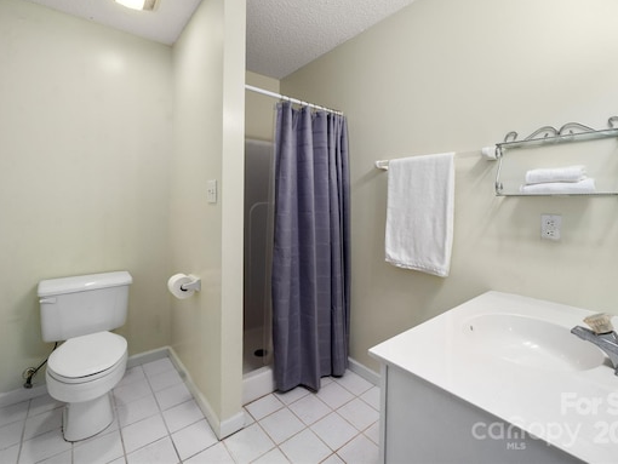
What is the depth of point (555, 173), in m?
1.088
